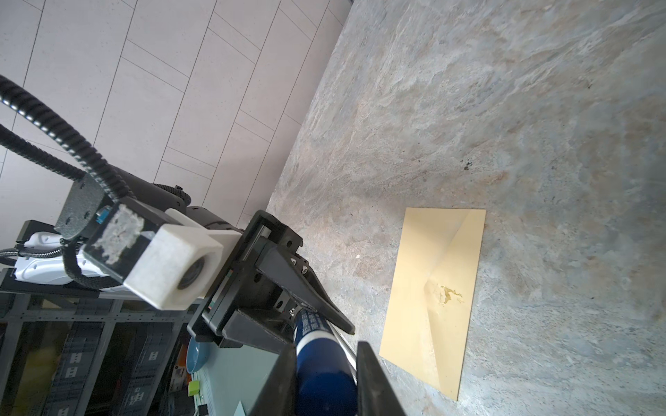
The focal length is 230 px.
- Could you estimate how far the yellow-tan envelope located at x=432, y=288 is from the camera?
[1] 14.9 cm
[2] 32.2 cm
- [2]
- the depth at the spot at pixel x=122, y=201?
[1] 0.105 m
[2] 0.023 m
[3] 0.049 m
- [1]
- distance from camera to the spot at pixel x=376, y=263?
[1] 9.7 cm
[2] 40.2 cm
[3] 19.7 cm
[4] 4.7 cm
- [2]
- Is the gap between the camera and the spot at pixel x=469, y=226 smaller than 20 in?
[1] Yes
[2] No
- [1]
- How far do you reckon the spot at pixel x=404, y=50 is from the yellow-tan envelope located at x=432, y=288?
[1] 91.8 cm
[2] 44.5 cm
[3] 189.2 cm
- [2]
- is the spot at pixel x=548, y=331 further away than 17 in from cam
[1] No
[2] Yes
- [1]
